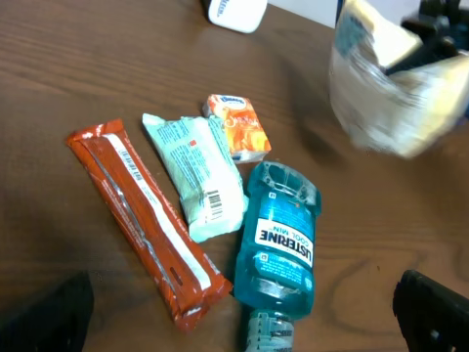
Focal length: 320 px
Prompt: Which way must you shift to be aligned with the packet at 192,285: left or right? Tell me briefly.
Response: left

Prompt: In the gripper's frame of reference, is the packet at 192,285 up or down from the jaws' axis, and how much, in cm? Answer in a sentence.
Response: Go 9.9 cm down.

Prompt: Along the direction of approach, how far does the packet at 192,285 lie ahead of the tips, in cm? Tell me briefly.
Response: Around 10.1 cm to go.

